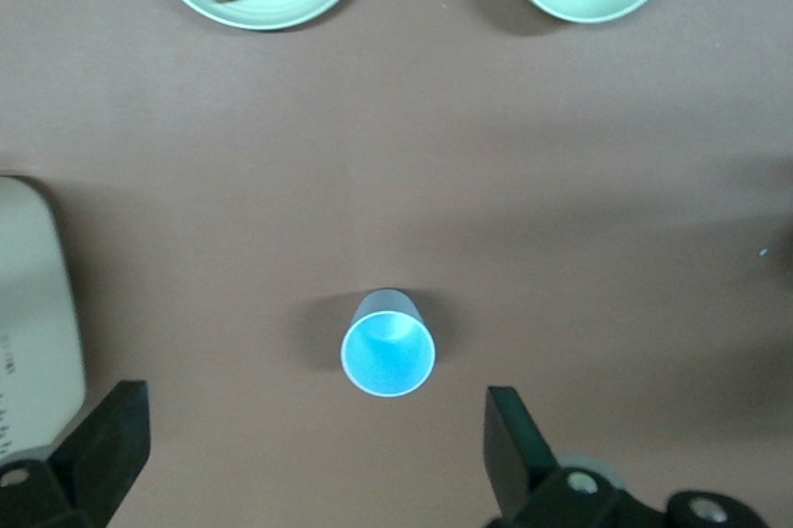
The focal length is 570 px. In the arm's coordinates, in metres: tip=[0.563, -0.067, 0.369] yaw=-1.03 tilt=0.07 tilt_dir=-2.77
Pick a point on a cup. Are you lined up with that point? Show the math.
Cup: pixel (388, 351)
Where the gripper would land: (347, 206)
Error right in the picture ≈ 0.036 m
Error up in the picture ≈ -0.137 m
Picture right, in the arm's axes = (cos(yaw), sin(yaw)) = (cos(-1.03), sin(-1.03)) = (0.515, -0.857)
Picture up, in the arm's axes = (-sin(yaw), cos(yaw)) = (0.857, 0.515)
Move = error right × picture right + error up × picture up = 0.036 × (0.515, -0.857) + (-0.137) × (0.857, 0.515) = (-0.099, -0.101) m
Target = tip + move = (0.563, -0.067) + (-0.099, -0.101) = (0.464, -0.168) m
Length of the move = √((-0.099)² + (-0.101)²) = 0.141 m
Lined up (within 0.02 m)? 0.141 ≥ 0.02, so no
